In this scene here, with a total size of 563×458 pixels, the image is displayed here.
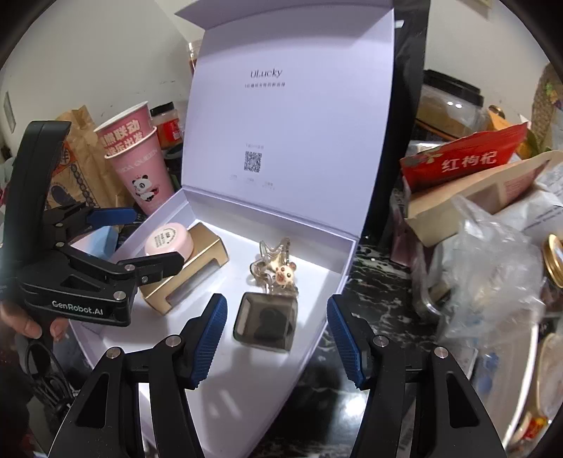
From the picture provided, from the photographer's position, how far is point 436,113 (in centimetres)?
21.0

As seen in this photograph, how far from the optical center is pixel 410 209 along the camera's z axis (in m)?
0.168

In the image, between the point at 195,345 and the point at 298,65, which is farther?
the point at 298,65

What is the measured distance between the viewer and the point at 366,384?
2.45 inches

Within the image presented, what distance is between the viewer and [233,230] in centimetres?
26.5

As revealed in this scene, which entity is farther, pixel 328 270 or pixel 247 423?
pixel 328 270

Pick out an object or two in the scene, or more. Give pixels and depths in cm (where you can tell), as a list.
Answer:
- gold-lidded jar [554,260]
- small bear [280,270]: 19.0 cm
- open white gift box [347,260]
- pink round compact [170,242]: 18.6 cm
- flat gold box [200,273]: 21.7 cm
- red packet [468,158]

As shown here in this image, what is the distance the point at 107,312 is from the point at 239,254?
0.171m

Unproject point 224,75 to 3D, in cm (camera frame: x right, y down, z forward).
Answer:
(-5.7, -17.7, 17.9)

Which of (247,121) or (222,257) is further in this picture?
(222,257)

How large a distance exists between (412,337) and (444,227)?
0.107m

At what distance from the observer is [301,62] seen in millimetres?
142

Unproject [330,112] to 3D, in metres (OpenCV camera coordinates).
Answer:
(0.042, -0.102, 0.148)

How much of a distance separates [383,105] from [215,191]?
7.43 inches

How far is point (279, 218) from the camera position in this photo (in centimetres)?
20.5

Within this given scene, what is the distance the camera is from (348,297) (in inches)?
8.03

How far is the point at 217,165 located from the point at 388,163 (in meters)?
0.170

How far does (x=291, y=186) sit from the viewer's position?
187 mm
